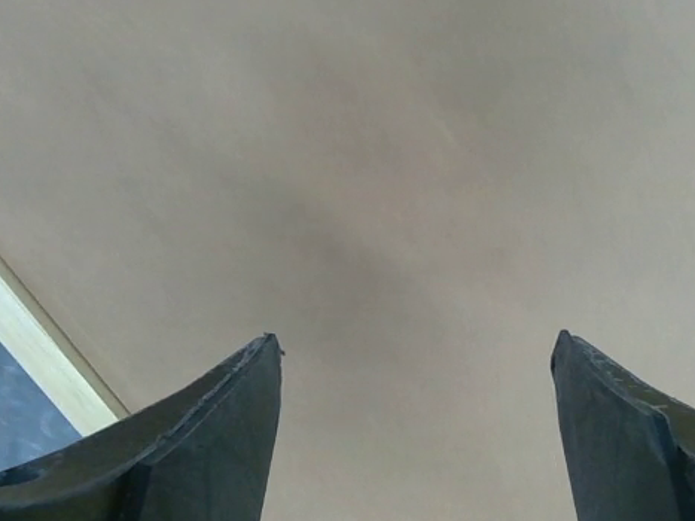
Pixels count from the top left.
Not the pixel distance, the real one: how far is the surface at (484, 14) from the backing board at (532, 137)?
about 2.2 inches
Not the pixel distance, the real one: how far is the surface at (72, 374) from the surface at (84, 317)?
about 1.0 inches
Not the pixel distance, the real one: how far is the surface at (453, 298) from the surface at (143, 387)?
about 5.7 inches
